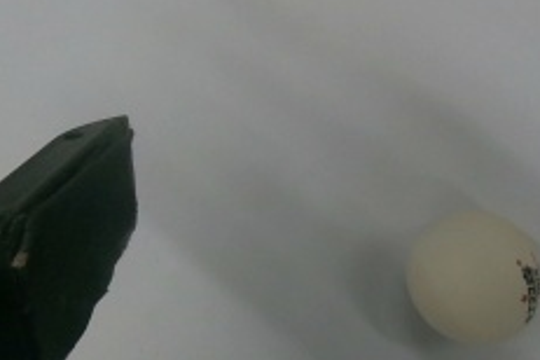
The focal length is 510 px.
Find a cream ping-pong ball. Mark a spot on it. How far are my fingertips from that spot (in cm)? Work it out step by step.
Where the fingertips would meet: at (338, 145), depth ≈ 11.2 cm
Cream ping-pong ball: at (473, 274), depth ≈ 14.2 cm
Ahead = object depth - fingertip depth = 14.2 - 11.2 = 3.0 cm
Right of the fingertips ≈ 4.0 cm
Down from the fingertips ≈ 3.8 cm
Total distance = √(ahead² + right² + down²) = √(3.0² + 4.0² + 3.8²) = 6.3 cm
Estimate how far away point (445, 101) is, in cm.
20.4
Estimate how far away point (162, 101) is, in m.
0.202
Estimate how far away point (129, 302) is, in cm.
17.1
